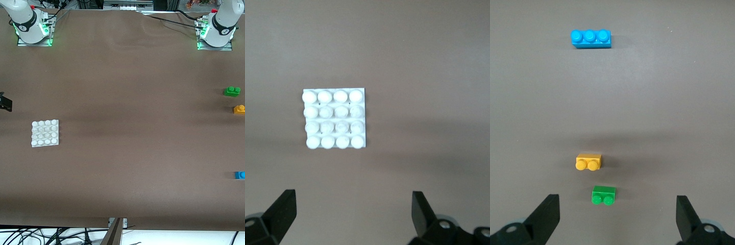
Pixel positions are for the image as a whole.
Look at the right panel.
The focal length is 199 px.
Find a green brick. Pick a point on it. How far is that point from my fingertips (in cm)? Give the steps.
Where the fingertips would meet: pixel (619, 199), depth: about 16.4 cm
Green brick: pixel (603, 195), depth: about 53.7 cm
Forward = object depth - fingertip depth = 53.7 - 16.4 = 37.3 cm
Right of the fingertips: about -6.5 cm
Down from the fingertips: about 12.9 cm
Total distance = sqrt(forward^2 + right^2 + down^2) = sqrt(37.3^2 + (-6.5)^2 + 12.9^2) = 40.0 cm
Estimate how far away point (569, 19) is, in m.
0.508
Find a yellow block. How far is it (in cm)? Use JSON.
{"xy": [589, 161], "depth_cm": 52.4}
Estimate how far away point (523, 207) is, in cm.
58.3
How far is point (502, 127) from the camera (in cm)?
54.4
